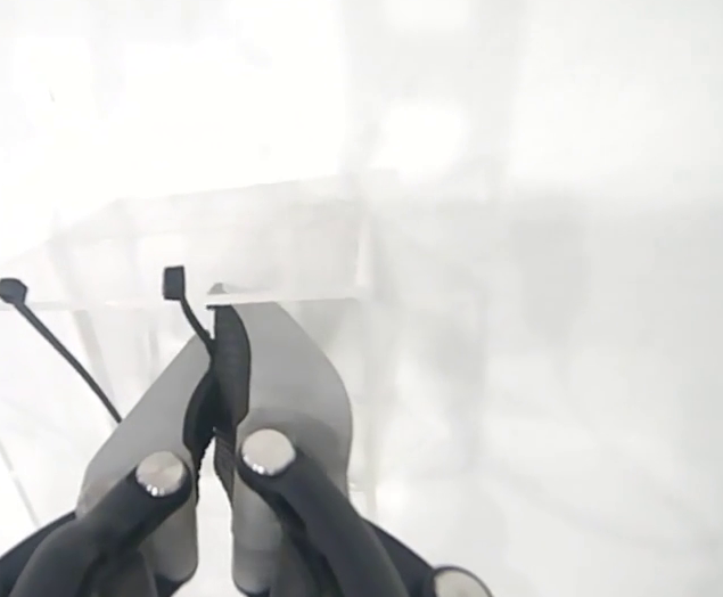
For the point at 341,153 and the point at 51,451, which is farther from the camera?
point at 51,451

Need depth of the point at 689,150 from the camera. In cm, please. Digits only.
11.8

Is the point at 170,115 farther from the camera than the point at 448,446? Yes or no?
No.

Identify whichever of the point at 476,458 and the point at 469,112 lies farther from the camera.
point at 476,458

